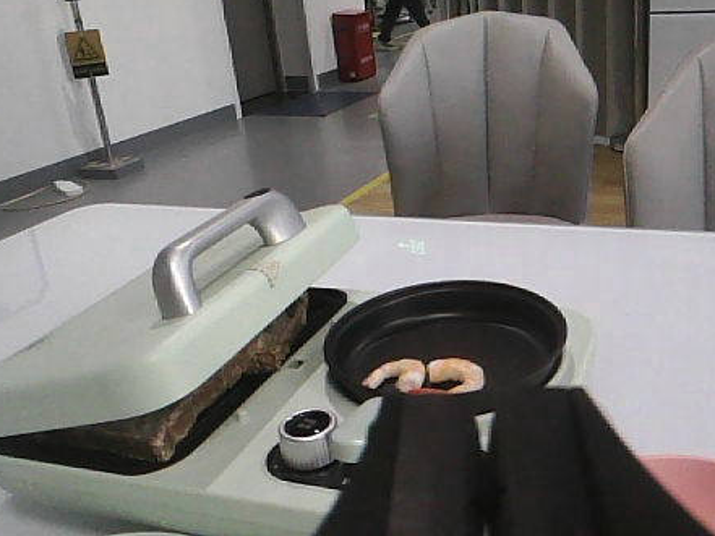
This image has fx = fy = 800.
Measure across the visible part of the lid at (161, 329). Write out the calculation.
Actual span ≈ 26.0 cm
Edges: (10, 434), (340, 207)
Apparent span = √((340 − 10)² + (434 − 207)²) = 401 px
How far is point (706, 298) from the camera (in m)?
0.74
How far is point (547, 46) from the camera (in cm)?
178.0
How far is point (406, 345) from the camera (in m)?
0.57
